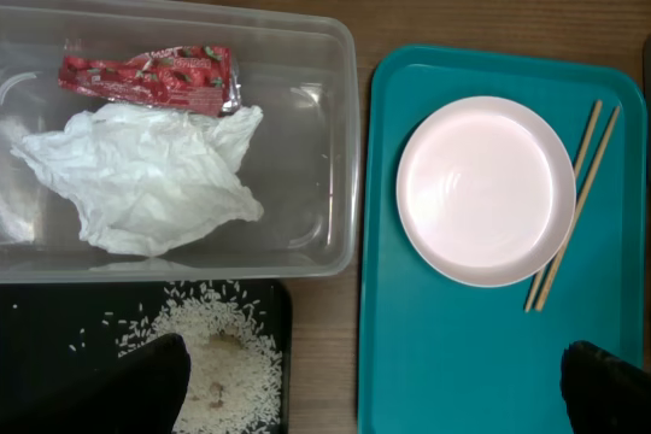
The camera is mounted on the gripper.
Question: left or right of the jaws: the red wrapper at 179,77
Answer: left

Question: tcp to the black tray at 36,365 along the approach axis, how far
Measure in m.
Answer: around 0.172 m

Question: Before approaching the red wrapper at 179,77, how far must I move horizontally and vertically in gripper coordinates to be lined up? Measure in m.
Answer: left by 0.163 m, up by 0.035 m

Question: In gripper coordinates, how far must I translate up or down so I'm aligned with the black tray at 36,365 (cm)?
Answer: down by 18.8 cm

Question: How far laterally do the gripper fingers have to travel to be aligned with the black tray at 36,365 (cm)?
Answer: left by 29.2 cm

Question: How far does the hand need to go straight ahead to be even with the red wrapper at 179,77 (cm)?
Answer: around 26.7 cm

